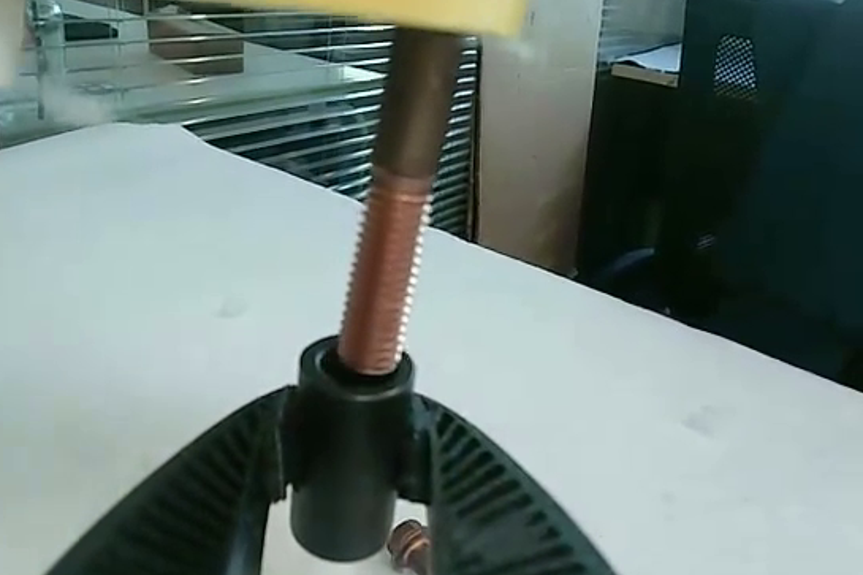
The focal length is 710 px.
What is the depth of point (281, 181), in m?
0.658
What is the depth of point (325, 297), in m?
0.457
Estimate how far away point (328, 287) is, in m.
0.470
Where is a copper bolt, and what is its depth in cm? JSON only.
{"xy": [409, 544], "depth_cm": 25.2}
